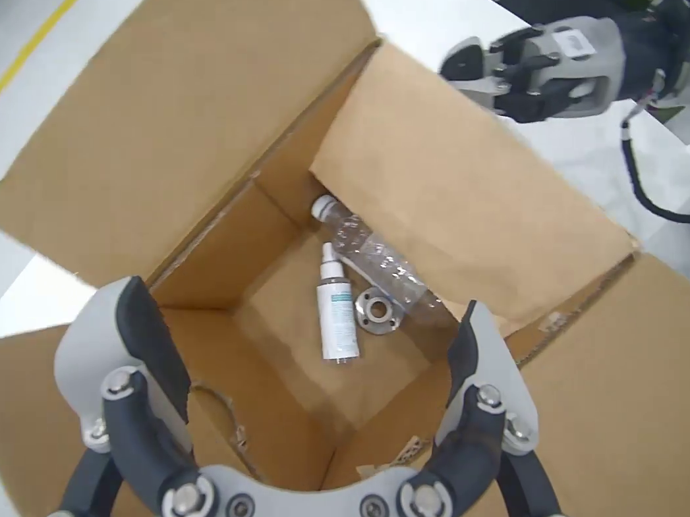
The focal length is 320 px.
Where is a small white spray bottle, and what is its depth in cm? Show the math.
Pixel: (337, 313)
Edge pixels: (327, 242), (342, 361)
Size in the image = √((342 - 327)² + (361 - 242)²) = 120 px
Real size ≈ 13.5 cm
Distance from the camera = focal length × real size / size in the image = 320 × 13.5 / 120 = 36.0 cm
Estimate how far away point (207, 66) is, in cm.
21.1
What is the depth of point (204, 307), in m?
0.36
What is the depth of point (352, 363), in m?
0.38
